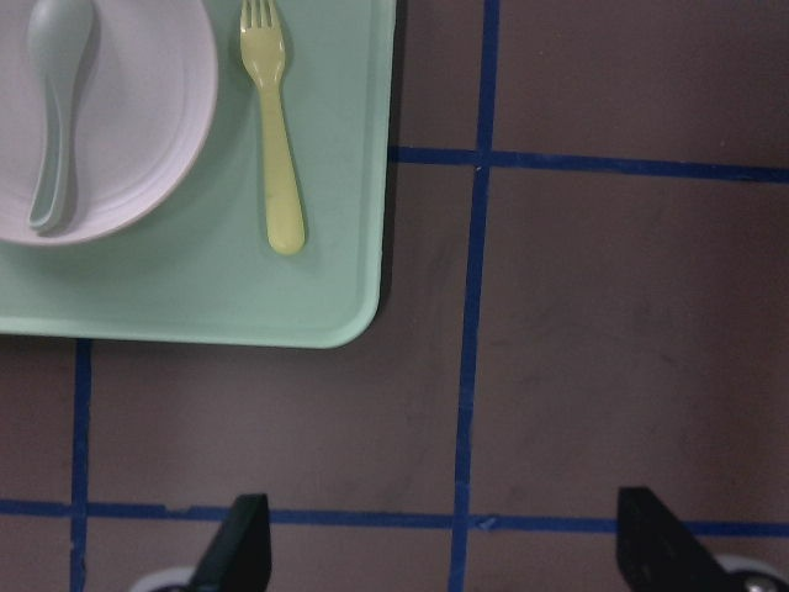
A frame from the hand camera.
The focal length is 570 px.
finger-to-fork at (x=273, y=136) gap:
262 millimeters
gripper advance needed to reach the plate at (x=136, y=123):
202 millimeters
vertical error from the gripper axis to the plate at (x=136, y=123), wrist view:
143 millimeters up
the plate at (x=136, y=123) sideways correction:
173 millimeters left
